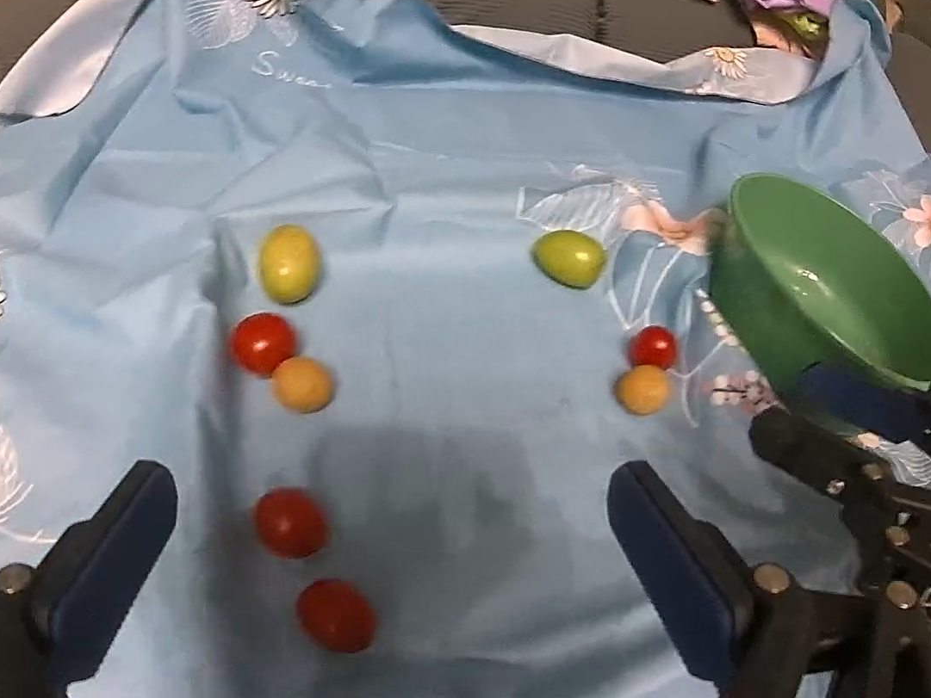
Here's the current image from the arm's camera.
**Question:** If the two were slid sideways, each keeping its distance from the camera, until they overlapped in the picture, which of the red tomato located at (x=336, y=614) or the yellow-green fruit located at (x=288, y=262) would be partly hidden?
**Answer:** The yellow-green fruit.

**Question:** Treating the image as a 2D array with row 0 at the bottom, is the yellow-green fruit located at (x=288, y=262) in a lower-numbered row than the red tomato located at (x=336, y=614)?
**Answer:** No.

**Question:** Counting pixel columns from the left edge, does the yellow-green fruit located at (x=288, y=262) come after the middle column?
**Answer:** No.

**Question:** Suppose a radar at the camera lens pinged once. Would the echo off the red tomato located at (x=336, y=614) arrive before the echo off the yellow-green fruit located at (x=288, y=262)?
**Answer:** Yes.

